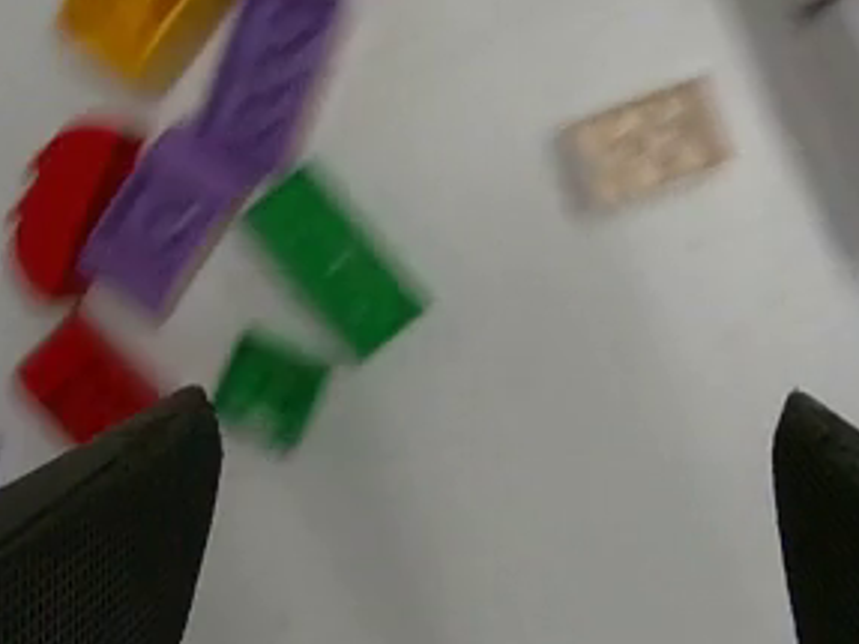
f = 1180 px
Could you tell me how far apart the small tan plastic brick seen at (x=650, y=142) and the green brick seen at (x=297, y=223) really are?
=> Approximately 4.8in
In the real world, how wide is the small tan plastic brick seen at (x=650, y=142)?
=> Approximately 1.2in
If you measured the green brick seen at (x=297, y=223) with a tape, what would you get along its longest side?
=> Approximately 2.5in
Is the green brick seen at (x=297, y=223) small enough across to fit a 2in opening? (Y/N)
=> Y
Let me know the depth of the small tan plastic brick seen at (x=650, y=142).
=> Approximately 15.6in
